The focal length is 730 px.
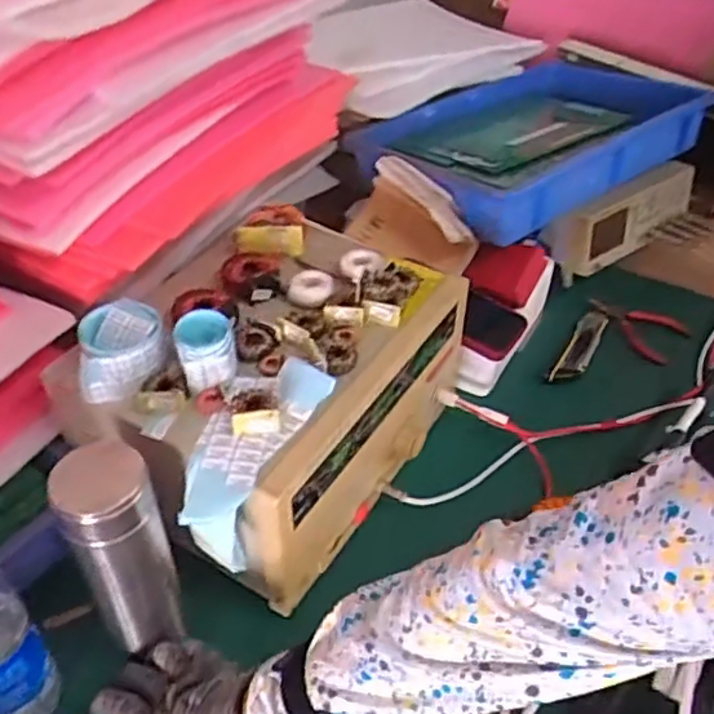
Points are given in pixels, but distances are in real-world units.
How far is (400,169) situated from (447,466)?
0.341 meters

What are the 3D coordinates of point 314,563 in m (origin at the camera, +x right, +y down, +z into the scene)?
(-0.036, 0.173, 0.615)

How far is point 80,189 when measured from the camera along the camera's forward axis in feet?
2.048

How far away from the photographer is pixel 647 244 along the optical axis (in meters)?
0.919

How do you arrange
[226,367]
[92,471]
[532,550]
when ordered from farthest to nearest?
[226,367]
[92,471]
[532,550]

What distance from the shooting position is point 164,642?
55.8 cm

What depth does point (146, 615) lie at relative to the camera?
547mm

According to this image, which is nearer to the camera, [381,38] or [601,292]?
[601,292]

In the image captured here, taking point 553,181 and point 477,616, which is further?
point 553,181

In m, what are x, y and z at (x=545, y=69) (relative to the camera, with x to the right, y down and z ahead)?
(0.267, -0.408, 1.028)

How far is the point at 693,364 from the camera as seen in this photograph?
0.830m

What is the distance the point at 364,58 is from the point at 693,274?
21.10 inches

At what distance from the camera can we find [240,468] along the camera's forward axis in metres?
0.533

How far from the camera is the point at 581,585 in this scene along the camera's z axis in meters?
0.328

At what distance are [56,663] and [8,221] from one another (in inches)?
14.47

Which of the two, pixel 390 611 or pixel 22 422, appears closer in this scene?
pixel 390 611

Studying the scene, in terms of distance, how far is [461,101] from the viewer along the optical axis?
0.999 metres

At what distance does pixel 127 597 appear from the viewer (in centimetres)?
52.2

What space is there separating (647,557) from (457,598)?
0.332 feet

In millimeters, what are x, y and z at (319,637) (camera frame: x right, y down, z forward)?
(-22, 168, 441)

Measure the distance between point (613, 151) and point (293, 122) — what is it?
0.376 m

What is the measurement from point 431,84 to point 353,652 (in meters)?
0.795

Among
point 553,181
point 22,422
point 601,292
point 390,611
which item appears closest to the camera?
point 390,611
